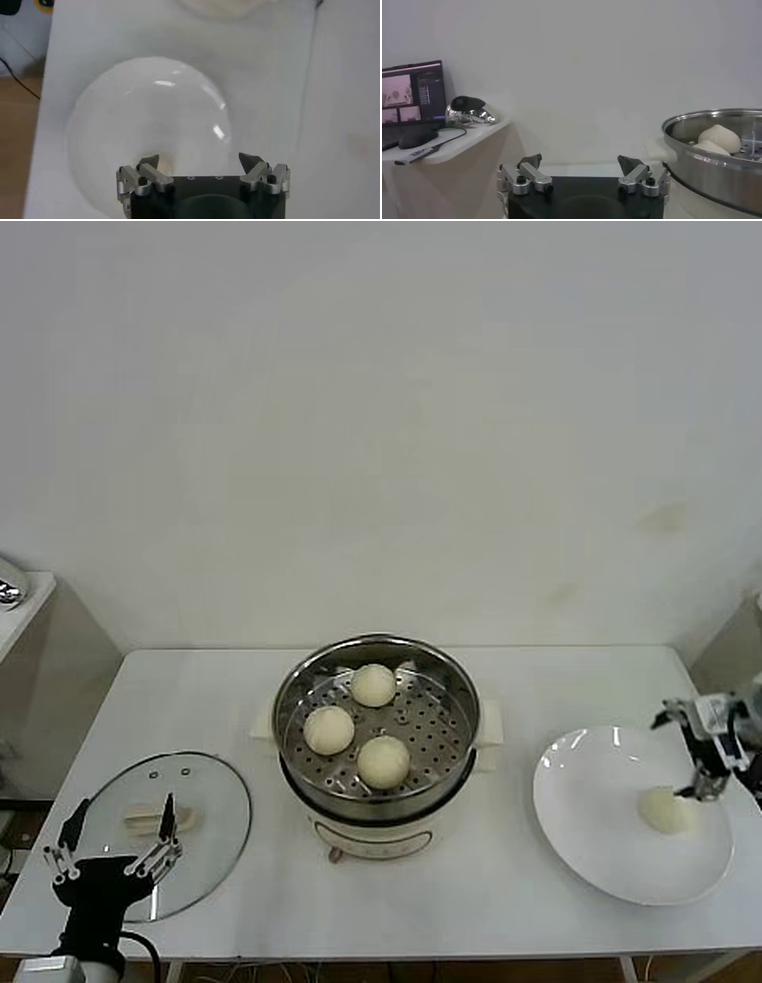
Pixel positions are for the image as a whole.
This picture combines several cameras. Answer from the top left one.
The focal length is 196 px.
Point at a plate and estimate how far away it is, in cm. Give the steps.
Pixel: (148, 126)
Endpoints: (69, 159), (224, 101)
Apparent size = √((224 - 69)² + (159 - 101)²) = 165 px
Actual size ≈ 30.5 cm
Distance from the camera = focal length · actual size / apparent size = 196 · 30.5 / 165 = 36.2 cm
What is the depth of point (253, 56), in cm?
46.7
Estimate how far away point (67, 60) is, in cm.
33.4
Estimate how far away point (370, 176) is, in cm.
39.6
